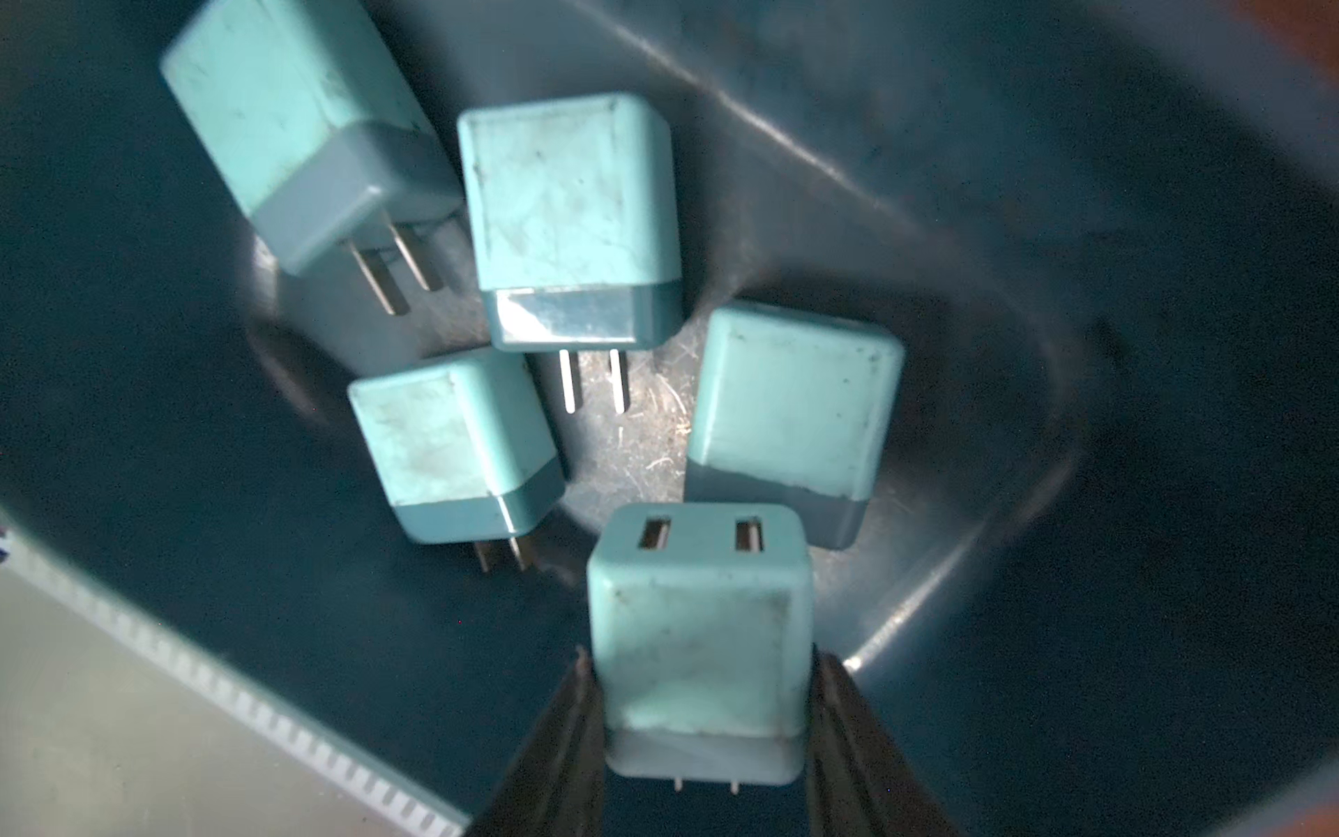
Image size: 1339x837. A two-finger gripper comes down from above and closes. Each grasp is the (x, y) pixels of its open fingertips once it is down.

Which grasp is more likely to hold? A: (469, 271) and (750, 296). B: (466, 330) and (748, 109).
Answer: A

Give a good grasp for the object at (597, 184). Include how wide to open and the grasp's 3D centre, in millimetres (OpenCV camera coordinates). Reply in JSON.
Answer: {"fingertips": [[538, 31], [643, 401]], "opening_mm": 82, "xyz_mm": [-22, -43, 115]}

